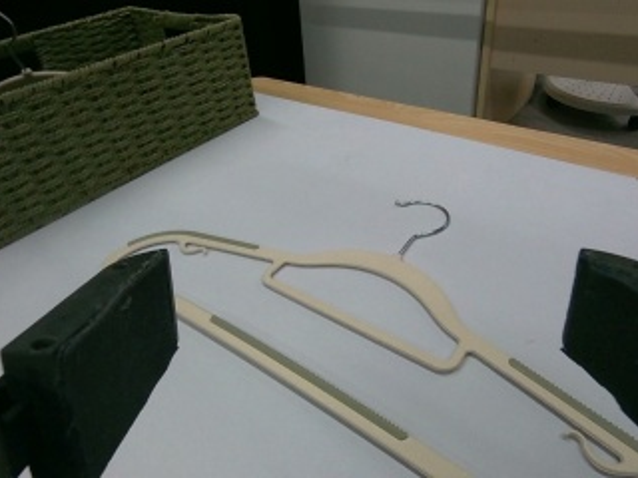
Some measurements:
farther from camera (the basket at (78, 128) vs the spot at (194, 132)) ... the spot at (194, 132)
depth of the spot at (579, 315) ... 85 millimeters
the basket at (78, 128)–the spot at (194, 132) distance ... 126 millimeters
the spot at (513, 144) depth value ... 478 millimeters
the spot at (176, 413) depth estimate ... 247 millimeters
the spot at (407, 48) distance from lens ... 1542 millimeters
